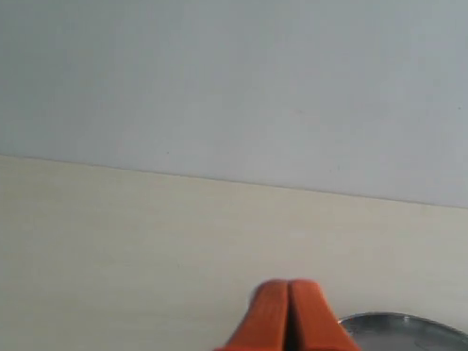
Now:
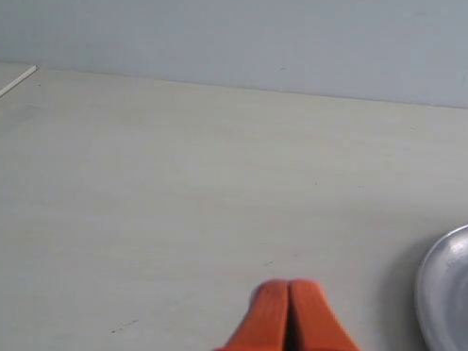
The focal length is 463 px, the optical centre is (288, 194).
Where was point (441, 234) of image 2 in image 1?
hidden
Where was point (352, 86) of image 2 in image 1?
[236, 171]
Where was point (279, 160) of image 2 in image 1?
[158, 255]
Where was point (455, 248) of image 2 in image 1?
hidden
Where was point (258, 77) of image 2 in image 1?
[140, 161]
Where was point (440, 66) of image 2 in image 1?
[315, 156]
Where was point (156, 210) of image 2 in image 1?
[12, 325]
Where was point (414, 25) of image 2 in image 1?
[291, 121]
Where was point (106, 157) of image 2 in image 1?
out of view
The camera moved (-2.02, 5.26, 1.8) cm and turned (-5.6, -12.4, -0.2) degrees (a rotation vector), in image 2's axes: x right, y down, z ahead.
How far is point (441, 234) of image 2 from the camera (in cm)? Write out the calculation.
Same point in image 1: hidden, so can't triangulate
Estimated depth ≈ 42.7 cm
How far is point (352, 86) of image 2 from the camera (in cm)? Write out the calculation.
Same point in image 1: (236, 171)
Lens distortion: small
With the camera's turn undone = (236, 171) rotated by (5.6, 12.4, 0.2) degrees = (337, 125)
Parallax in y = 125 − 86 = 39 px
Pixels from centre = 125 − 194 = -69 px
Depth = (focal length × move down − pixels from centre × move ahead) ÷ parallax = (463 × 5.26 − (-69) × 1.8) ÷ 39 = (2435.38 − (-124.2)) ÷ 39 = 2559.58 ÷ 39 = 65.6 cm
